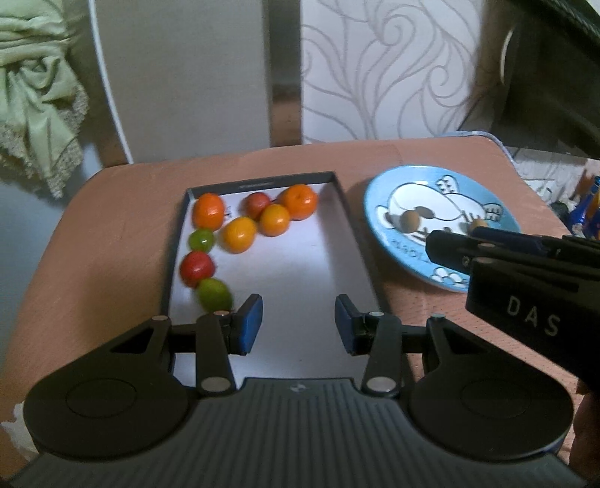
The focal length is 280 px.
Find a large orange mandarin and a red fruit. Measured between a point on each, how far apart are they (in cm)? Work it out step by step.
Large orange mandarin: pixel (209, 207), depth ≈ 28.8 cm
Red fruit: pixel (197, 266), depth ≈ 24.1 cm
Gap across the image ≈ 5.8 cm
Depth gap = 28.8 − 24.1 = 4.7 cm
Distance = √(gap across the image² + depth gap²) = √(5.8² + 4.7²) = 7.5 cm
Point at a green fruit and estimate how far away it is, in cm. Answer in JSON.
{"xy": [213, 294], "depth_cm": 22.5}
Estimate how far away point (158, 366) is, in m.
0.063
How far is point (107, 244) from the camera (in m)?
0.299
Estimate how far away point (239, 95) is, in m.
0.425
